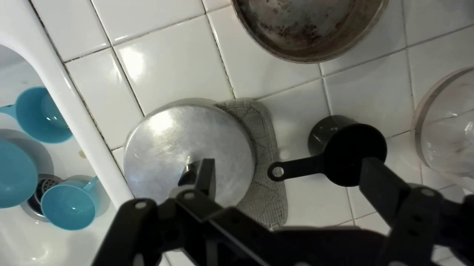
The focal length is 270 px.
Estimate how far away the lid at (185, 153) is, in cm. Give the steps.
True size ≈ 14.7 cm
Endpoints: (124, 151), (254, 157)
Size in pixels = √((254 - 124)² + (157 - 151)²) = 130 px
Distance from the camera = focal length · true size / size in pixels = 270 · 14.7 / 130 = 30.5 cm
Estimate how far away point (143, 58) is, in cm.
30.8
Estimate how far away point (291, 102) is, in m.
0.34
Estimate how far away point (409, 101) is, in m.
0.36
